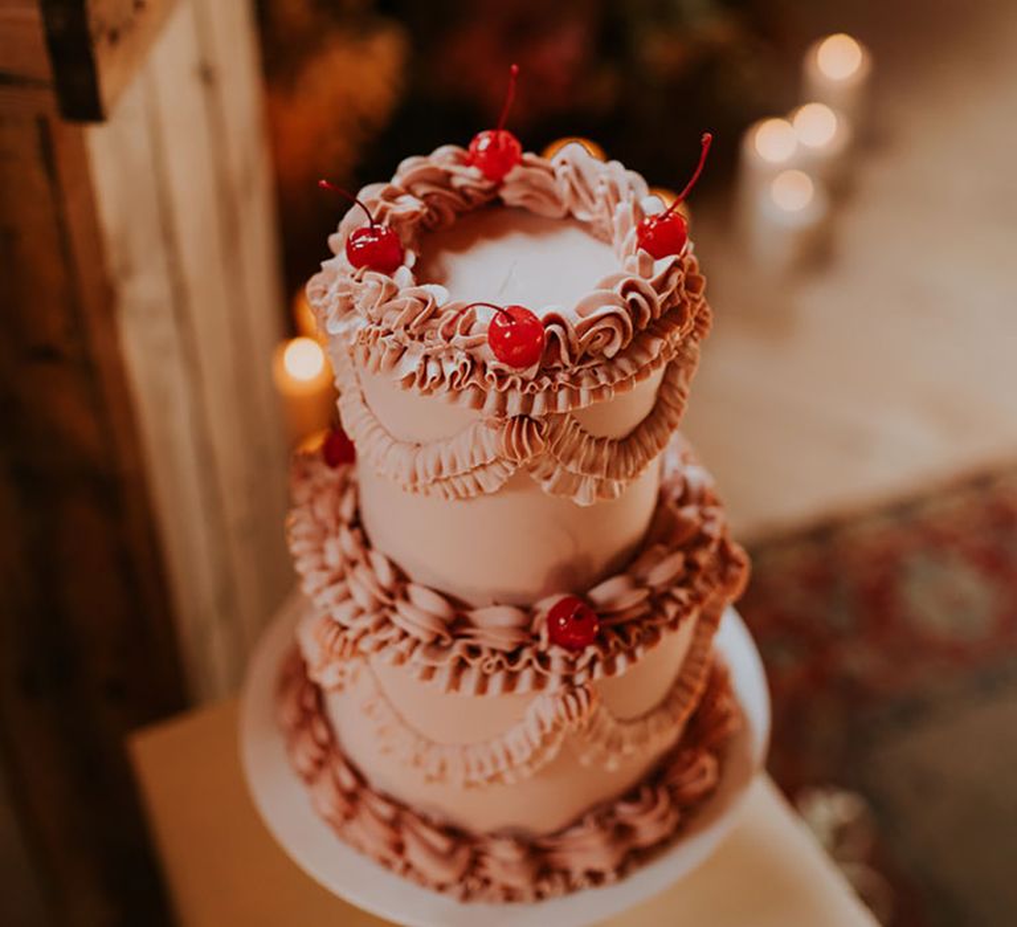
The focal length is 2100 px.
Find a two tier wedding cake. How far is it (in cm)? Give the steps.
Pixel: (511, 531)
Opposite edges: (506, 134), (506, 897)
Size in the image = 897 - 134 = 763 px
Physical size ~ 32.1 cm
Distance from the camera = focal length * physical size / size in the image = 2100 * 32.1 / 763 = 88.3 cm
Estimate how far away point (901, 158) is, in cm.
229.3
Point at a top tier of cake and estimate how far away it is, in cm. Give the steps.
Pixel: (491, 420)
Opposite edges: (499, 599), (523, 158)
Size in the image = sqrt((523 - 499)**2 + (599 - 158)**2) = 442 px
Physical size ~ 17.8 cm
Distance from the camera = focal length * physical size / size in the image = 2100 * 17.8 / 442 = 84.6 cm
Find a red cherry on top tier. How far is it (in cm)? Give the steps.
Pixel: (672, 220)
Opposite edges: (653, 256), (713, 137)
Size in the image = sqrt((713 - 653)**2 + (256 - 137)**2) = 133 px
Physical size ~ 5.3 cm
Distance from the camera = focal length * physical size / size in the image = 2100 * 5.3 / 133 = 83.7 cm
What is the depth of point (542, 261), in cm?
86.0
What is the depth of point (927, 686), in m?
1.656
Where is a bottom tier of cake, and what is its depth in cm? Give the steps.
Pixel: (509, 850)
Opposite edges: (314, 803), (691, 811)
Size in the image = sqrt((691 - 314)**2 + (811 - 803)**2) = 377 px
Physical size ~ 17.3 cm
Distance from the camera = focal length * physical size / size in the image = 2100 * 17.3 / 377 = 96.4 cm
